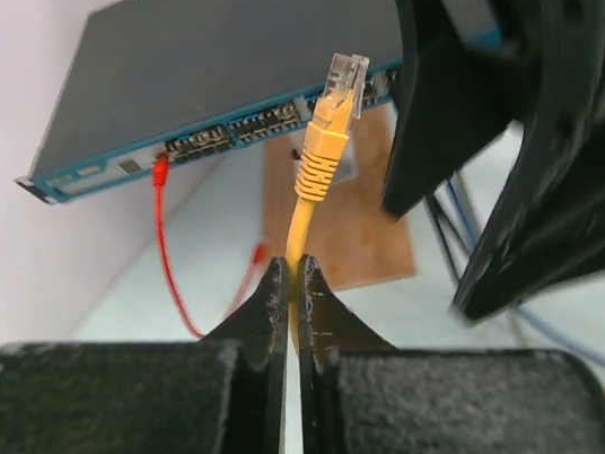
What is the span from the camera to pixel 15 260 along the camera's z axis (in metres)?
0.642

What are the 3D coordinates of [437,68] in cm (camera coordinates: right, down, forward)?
(6.4, -7.5, 20.7)

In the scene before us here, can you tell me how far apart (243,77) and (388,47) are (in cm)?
13.1

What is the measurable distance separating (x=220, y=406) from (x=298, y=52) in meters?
0.382

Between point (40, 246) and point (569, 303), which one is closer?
point (569, 303)

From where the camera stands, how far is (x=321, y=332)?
0.084m

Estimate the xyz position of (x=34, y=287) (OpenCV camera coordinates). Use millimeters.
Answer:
(-415, 93, 677)

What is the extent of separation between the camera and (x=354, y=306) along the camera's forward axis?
0.578 m

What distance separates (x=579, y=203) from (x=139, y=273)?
2.387 ft

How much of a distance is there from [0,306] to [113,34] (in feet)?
1.425

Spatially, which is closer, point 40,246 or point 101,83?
point 101,83

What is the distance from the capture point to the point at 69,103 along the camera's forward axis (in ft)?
1.567

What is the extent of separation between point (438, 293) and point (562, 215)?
423 millimetres

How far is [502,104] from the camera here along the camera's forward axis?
0.701ft

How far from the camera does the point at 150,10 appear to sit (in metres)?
0.525

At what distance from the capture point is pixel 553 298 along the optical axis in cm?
49.5

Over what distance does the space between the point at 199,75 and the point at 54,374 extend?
16.65 inches

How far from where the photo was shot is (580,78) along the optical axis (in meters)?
0.111

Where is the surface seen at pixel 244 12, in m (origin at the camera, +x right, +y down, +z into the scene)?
(-0.060, -0.221, 0.447)

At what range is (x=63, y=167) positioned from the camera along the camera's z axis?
42.1 cm

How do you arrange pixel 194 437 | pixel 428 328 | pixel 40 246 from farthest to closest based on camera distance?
pixel 40 246
pixel 428 328
pixel 194 437

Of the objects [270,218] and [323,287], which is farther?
[270,218]

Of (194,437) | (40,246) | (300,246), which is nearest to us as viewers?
(194,437)
